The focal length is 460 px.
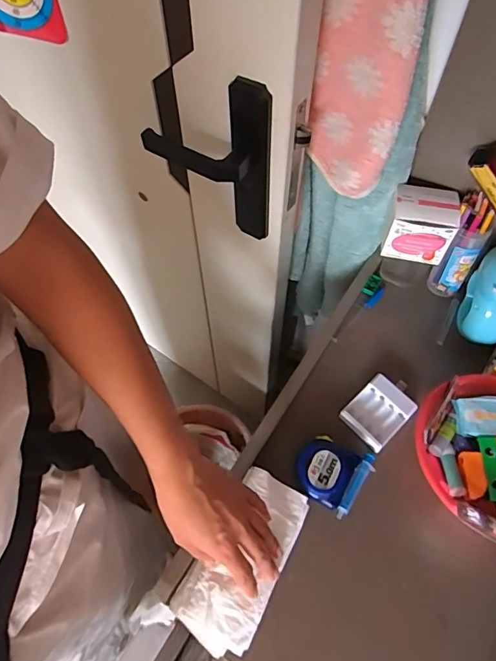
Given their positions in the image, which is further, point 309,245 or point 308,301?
point 308,301

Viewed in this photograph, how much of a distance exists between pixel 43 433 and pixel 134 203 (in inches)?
18.62

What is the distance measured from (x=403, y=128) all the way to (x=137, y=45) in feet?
1.047

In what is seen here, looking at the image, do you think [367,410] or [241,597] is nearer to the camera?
[241,597]

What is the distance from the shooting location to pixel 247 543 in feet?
1.514

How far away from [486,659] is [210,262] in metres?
0.582

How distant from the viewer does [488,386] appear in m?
0.573

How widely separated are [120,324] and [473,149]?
454 millimetres

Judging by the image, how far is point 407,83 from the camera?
0.433 meters

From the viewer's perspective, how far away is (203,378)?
124.7 centimetres

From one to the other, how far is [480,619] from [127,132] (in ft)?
2.287

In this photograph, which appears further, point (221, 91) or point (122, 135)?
point (122, 135)

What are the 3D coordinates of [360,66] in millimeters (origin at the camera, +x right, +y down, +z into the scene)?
(117, -279, 442)

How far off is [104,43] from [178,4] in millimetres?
143

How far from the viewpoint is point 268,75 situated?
0.404m

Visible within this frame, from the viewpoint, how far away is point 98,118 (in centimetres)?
59.7

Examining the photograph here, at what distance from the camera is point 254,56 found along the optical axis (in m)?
0.393

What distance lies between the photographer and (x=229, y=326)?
0.900m

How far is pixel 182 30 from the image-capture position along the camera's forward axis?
0.417 m

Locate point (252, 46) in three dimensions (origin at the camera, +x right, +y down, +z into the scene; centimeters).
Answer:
(0.4, -26.6, 38.6)

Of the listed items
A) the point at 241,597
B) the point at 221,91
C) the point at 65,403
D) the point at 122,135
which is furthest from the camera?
the point at 122,135

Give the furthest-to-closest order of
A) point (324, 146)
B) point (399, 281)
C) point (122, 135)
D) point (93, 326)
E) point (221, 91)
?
point (399, 281)
point (122, 135)
point (324, 146)
point (221, 91)
point (93, 326)

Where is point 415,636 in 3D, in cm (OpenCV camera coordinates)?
(16.8, 30.0, 52.1)
